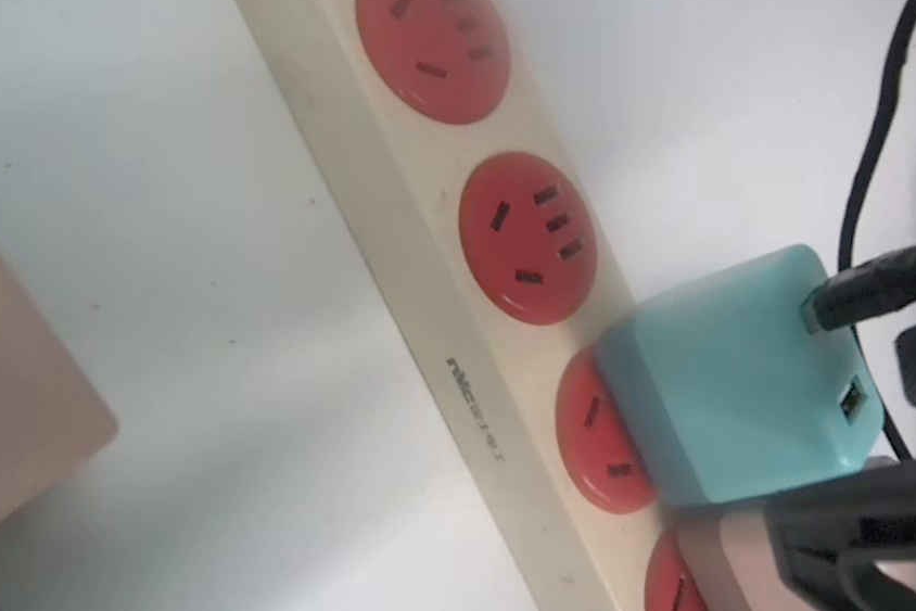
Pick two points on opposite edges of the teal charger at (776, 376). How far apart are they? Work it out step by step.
True size ≈ 4.9 cm
Opposite edges: (631, 434), (856, 345)
Apparent size = √((856 − 631)² + (434 − 345)²) = 242 px
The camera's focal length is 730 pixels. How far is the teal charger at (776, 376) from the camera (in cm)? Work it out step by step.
Distance = focal length × true size / apparent size = 730 × 4.9 / 242 = 14.8 cm
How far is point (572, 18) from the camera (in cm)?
23.0
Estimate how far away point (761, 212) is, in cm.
27.6
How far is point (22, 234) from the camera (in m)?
0.128
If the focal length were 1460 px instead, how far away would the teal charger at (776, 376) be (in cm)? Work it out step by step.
Distance = focal length × true size / apparent size = 1460 × 4.9 / 242 = 29.6 cm
